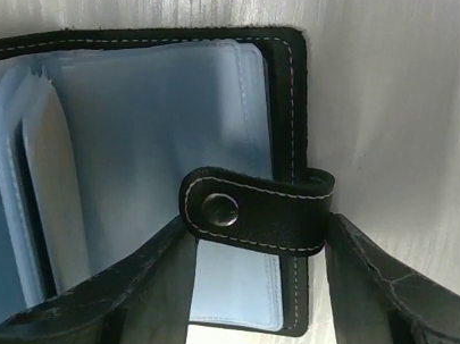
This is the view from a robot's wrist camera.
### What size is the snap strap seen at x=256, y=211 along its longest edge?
39 mm

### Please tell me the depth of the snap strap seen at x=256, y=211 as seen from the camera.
126 mm

